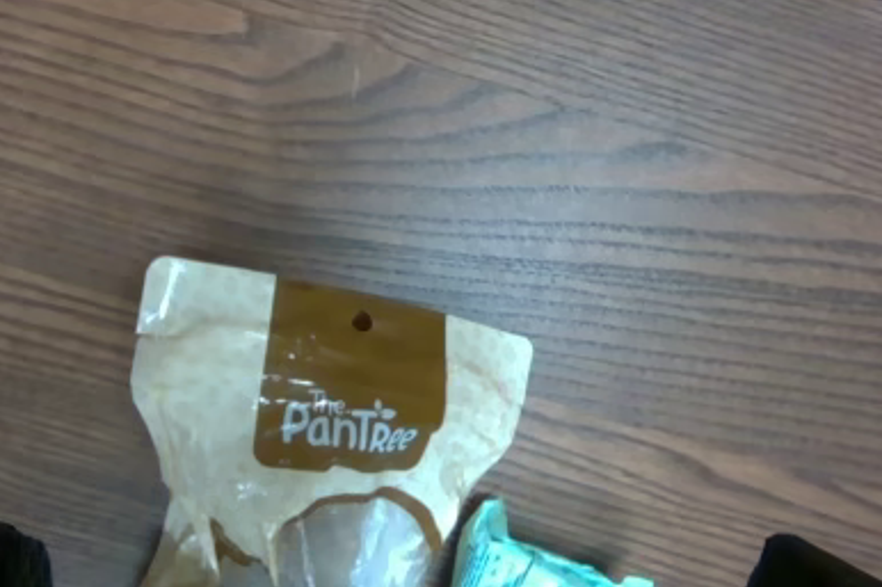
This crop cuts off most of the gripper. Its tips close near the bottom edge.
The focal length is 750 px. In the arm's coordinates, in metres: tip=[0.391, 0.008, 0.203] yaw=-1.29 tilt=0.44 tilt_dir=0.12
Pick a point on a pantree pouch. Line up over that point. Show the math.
Pantree pouch: at (330, 398)
Going straight down, the gripper lands at: (352, 396)
Gap right in the picture ~ -0.008 m
Gap up in the picture ~ -0.001 m
Picture right, in the arm's axes = (cos(yaw), sin(yaw)) = (cos(-1.29), sin(-1.29)) = (0.277, -0.961)
Picture up, in the arm's axes = (-sin(yaw), cos(yaw)) = (0.961, 0.277)
Move = gap right * picture right + gap up * picture up = -0.008 * (0.277, -0.961) + (-0.001) * (0.961, 0.277) = (-0.003, 0.007) m
Goal = tip + move = (0.391, 0.008) + (-0.003, 0.007) = (0.388, 0.015) m
Distance to move = sqrt((-0.003)**2 + 0.007**2) = 0.008 m
Lined up already (within 0.02 m)? 0.008 < 0.02, so yes
